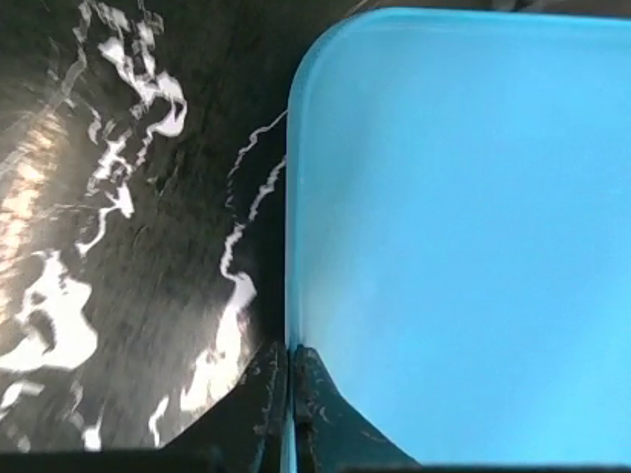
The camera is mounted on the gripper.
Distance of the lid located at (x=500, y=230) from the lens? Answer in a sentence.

By my estimate, the lid located at (x=500, y=230) is 182 mm from the camera.

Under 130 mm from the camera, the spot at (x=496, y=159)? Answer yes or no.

No.

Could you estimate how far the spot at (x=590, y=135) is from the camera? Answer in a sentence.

Looking through the camera, the spot at (x=590, y=135) is about 186 mm away.

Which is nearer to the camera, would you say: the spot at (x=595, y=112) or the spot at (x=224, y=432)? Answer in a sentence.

Between the spot at (x=595, y=112) and the spot at (x=224, y=432), the one closer to the camera is the spot at (x=224, y=432).

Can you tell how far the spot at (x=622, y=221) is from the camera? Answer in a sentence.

Looking through the camera, the spot at (x=622, y=221) is about 200 mm away.

